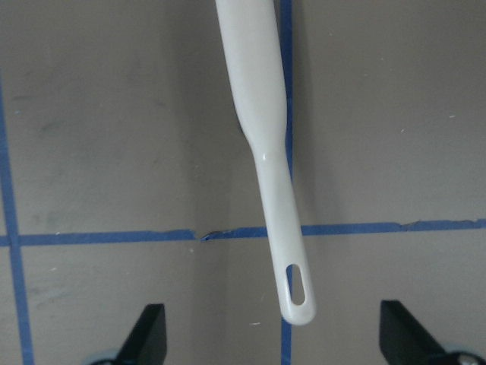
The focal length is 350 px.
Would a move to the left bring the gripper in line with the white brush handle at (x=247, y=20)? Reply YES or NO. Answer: YES.
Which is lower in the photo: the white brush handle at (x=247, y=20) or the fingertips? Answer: The fingertips.
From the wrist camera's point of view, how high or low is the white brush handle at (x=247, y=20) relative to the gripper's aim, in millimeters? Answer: Up: 161 mm.
